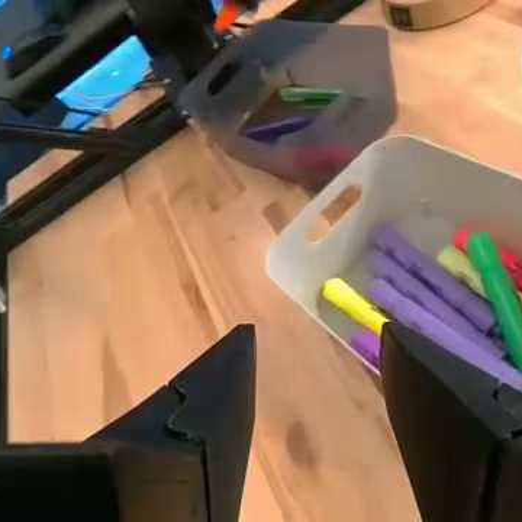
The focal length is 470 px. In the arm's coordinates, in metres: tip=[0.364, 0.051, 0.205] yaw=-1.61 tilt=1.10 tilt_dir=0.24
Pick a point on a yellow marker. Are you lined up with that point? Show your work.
Yellow marker: pixel (338, 292)
Spot straight below the gripper: (483, 512)
Gap right in the picture ≈ -0.062 m
Gap up in the picture ≈ 0.149 m
Picture right, in the arm's axes = (cos(yaw), sin(yaw)) = (cos(-1.61), sin(-1.61)) = (-0.039, -0.999)
Picture up, in the arm's axes = (-sin(yaw), cos(yaw)) = (0.999, -0.039)
Move = gap right × picture right + gap up × picture up = -0.062 × (-0.039, -0.999) + 0.149 × (0.999, -0.039) = (0.151, 0.056) m
New position = tip + move = (0.364, 0.051) + (0.151, 0.056) = (0.515, 0.107) m
Length of the move = √(0.151² + 0.056²) = 0.161 m
Lined up (within 0.02 m)? 0.161 ≥ 0.02, so no
